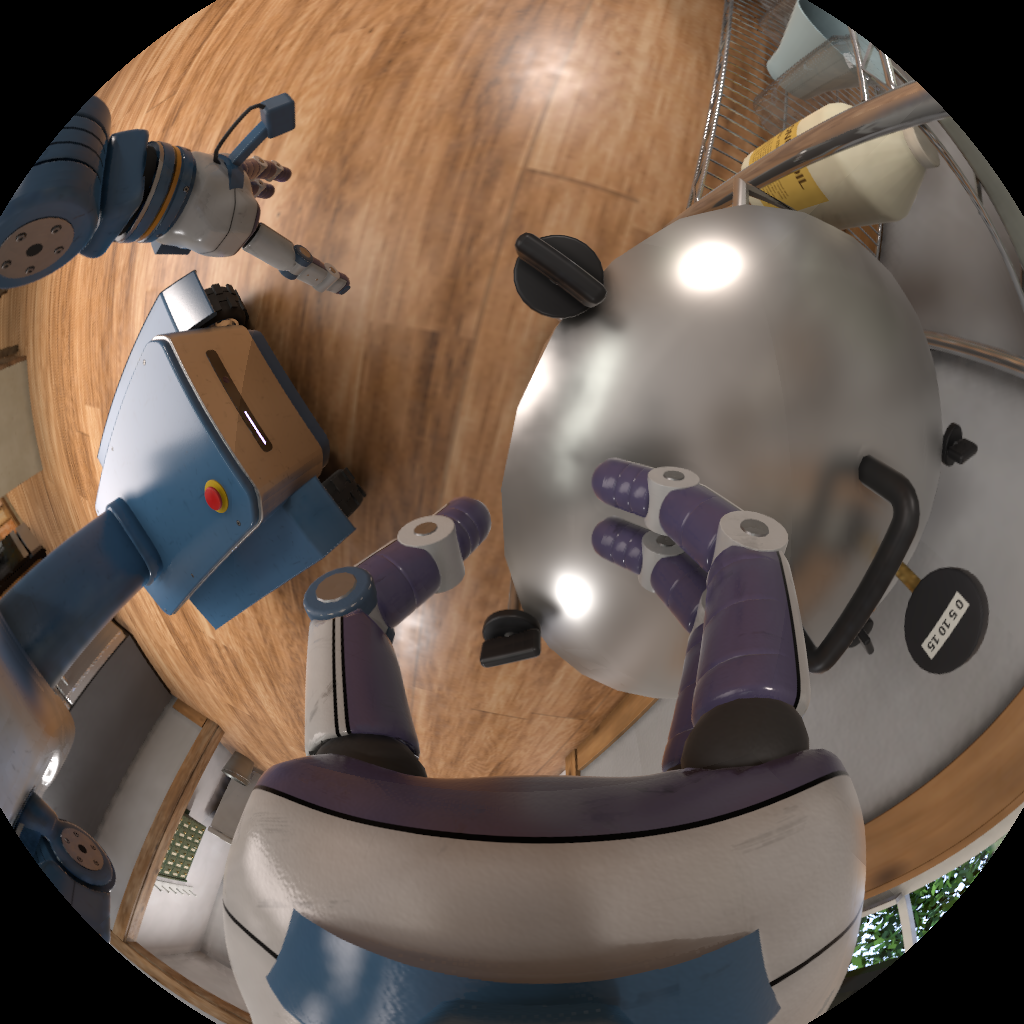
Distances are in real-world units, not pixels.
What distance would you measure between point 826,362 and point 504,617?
248 millimetres

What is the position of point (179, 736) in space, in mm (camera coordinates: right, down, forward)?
(-2351, 1588, 1352)

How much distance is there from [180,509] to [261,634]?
2.437 feet

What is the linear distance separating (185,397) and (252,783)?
357.6cm

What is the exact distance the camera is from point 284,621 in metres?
0.855

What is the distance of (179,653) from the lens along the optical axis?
114.3 centimetres

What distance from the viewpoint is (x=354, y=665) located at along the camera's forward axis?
6.0 cm

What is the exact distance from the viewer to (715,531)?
7.4 centimetres

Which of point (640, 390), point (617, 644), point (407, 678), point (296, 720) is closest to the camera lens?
point (640, 390)

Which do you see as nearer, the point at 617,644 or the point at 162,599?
the point at 617,644

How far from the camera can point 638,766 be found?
70.8cm

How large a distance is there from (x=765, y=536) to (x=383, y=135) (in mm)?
731

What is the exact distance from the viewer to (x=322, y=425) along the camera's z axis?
1.900ft

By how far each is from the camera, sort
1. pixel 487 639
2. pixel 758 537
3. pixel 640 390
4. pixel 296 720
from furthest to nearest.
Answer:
pixel 296 720 > pixel 487 639 > pixel 640 390 > pixel 758 537

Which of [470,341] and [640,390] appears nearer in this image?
[640,390]

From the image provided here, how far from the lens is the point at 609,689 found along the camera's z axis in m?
0.882

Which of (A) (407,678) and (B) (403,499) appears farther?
(A) (407,678)

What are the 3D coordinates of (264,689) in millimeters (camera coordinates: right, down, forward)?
(-1035, 743, 1108)

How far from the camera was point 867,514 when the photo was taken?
0.468ft

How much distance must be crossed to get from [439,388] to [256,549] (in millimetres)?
402

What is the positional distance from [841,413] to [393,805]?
0.742 feet

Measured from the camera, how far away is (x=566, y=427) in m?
0.168

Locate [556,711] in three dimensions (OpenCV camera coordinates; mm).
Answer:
(133, 597, 947)
